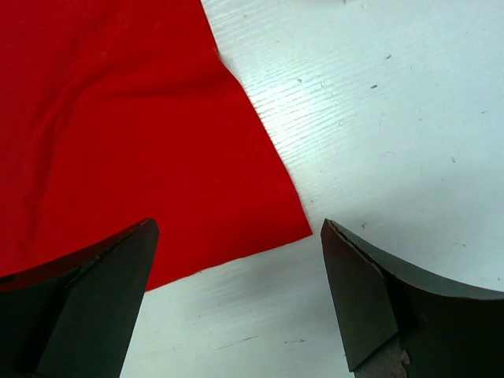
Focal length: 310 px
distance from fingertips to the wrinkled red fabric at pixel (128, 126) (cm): 15
